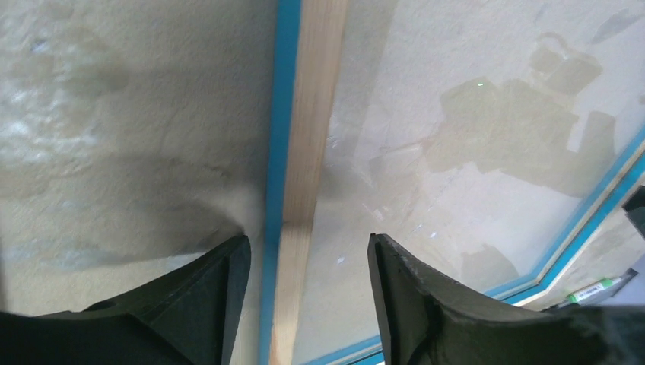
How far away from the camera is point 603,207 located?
32.1cm

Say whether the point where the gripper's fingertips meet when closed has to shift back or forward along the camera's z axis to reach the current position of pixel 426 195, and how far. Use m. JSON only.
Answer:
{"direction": "forward", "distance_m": 0.043}

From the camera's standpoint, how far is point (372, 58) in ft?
0.406

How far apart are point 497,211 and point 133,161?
0.233m

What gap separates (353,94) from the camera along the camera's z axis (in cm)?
12.9

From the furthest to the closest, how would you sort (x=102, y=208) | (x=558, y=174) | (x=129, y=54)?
1. (x=558, y=174)
2. (x=102, y=208)
3. (x=129, y=54)

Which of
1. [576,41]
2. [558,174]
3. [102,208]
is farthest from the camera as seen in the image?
[558,174]

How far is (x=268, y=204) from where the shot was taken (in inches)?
5.68

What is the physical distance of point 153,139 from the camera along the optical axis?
0.351 ft

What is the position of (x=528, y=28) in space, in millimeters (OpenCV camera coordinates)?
(92, -72, 148)

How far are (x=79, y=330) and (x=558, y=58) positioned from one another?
219 millimetres

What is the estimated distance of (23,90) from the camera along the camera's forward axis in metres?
0.085

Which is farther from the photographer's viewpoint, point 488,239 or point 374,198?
point 488,239

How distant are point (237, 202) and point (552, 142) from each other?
0.208m

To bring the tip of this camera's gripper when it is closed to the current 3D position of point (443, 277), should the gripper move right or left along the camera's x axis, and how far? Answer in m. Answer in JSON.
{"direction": "right", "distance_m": 0.041}

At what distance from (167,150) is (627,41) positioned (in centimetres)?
24.9

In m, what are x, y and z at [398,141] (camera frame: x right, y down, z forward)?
(0.034, -0.021, 0.156)

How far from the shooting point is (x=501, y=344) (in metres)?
0.047

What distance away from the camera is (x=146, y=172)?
0.369 feet

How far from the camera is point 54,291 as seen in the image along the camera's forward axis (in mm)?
123

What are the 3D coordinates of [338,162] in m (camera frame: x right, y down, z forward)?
(0.005, -0.011, 0.148)

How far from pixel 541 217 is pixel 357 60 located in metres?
0.250

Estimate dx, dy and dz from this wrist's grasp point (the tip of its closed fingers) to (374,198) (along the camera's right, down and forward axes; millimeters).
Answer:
(33, -18, 25)

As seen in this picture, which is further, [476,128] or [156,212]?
[476,128]

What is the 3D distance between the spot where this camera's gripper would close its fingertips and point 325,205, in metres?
0.021

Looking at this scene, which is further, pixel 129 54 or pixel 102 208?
pixel 102 208
